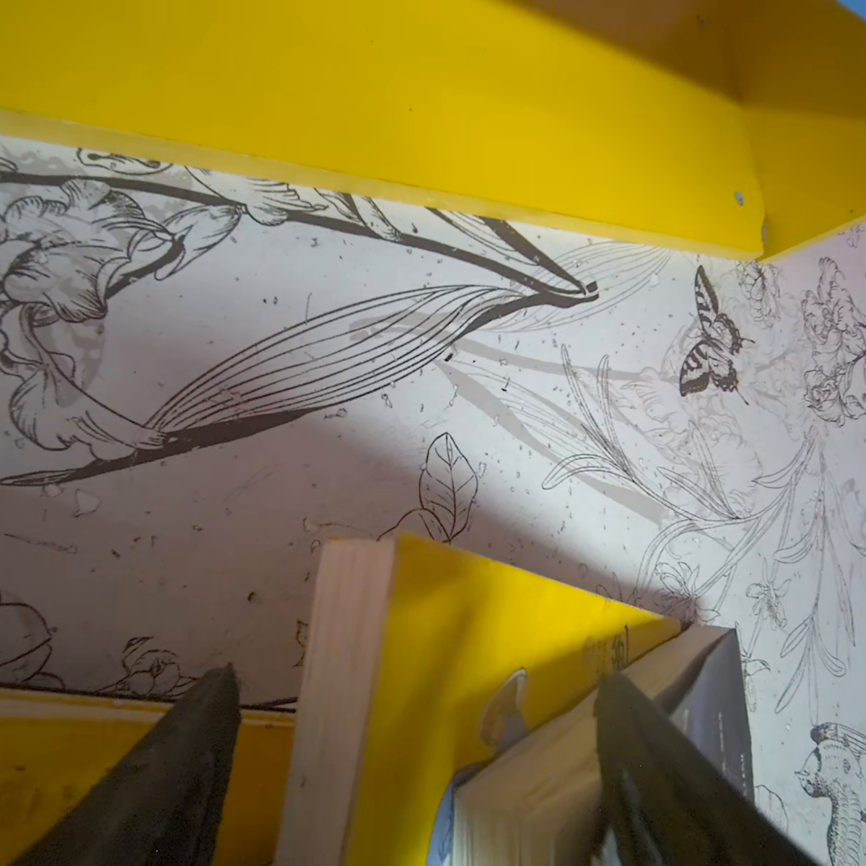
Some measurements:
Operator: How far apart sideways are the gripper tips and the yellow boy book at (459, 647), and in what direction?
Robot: Approximately 1.1 cm right.
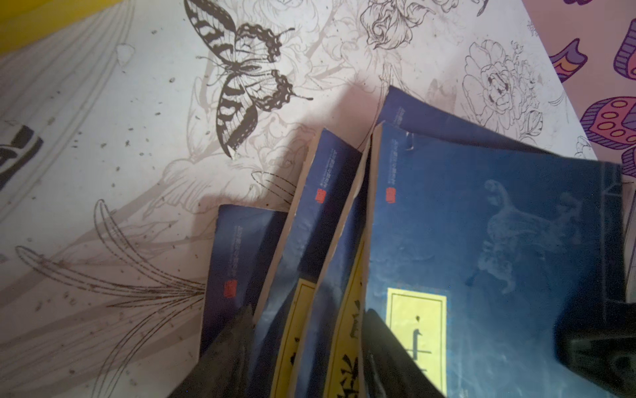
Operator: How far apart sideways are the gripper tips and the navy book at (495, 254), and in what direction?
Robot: Approximately 9.8 cm right.
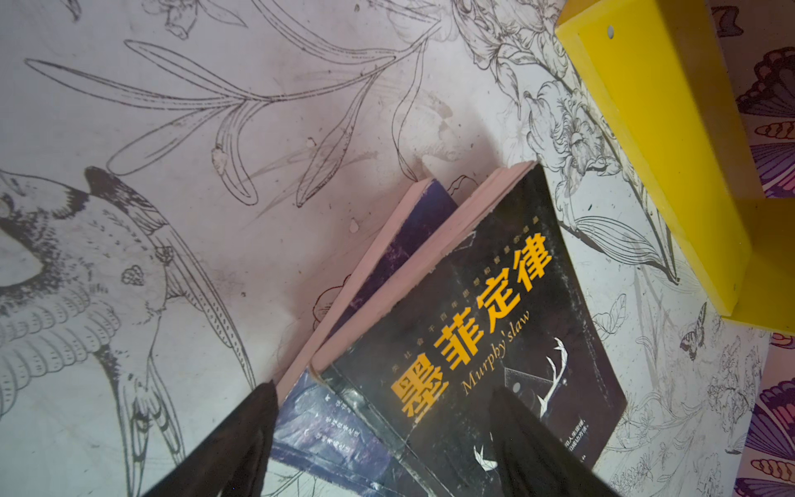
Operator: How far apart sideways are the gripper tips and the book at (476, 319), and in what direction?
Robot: Approximately 5.1 cm right.
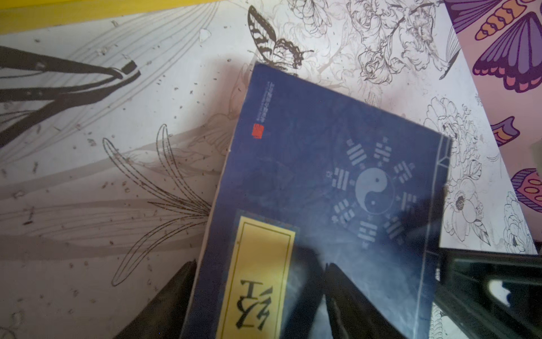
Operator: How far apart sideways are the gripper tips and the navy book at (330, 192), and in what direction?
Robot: Approximately 3.8 cm right.
